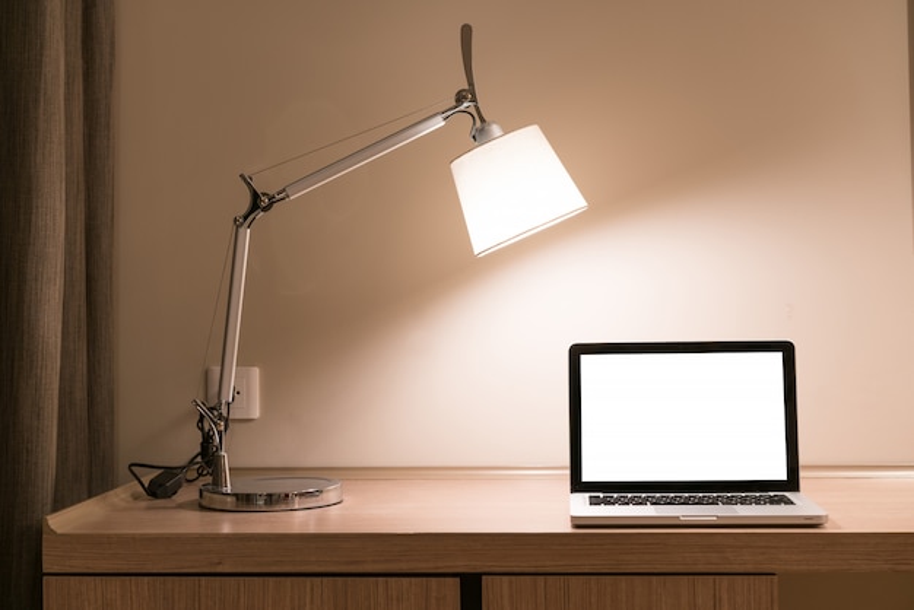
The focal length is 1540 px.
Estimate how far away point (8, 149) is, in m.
2.120
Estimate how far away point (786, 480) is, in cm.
218.5
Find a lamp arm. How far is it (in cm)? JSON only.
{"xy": [243, 256], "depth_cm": 223.4}
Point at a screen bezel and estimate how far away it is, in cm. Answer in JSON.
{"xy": [685, 483], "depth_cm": 219.0}
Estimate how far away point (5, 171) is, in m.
2.119
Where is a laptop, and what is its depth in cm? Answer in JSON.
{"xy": [686, 435], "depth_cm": 220.9}
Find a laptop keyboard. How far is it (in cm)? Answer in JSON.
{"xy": [689, 499], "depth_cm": 211.5}
